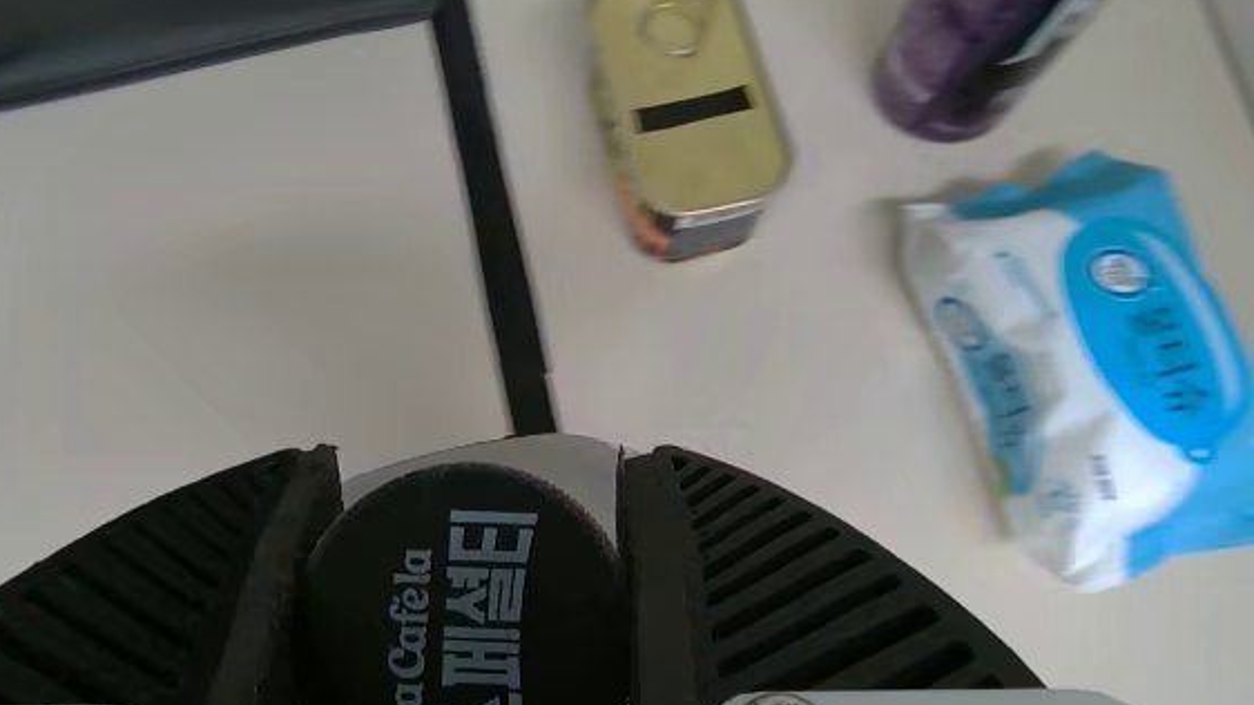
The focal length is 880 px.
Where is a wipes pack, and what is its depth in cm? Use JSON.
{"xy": [1083, 331], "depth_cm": 27.9}
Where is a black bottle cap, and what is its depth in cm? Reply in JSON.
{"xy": [462, 621], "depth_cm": 9.2}
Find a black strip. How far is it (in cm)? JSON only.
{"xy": [730, 101], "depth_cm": 31.1}
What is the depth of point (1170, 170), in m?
0.351
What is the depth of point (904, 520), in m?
0.323
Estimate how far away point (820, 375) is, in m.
0.336
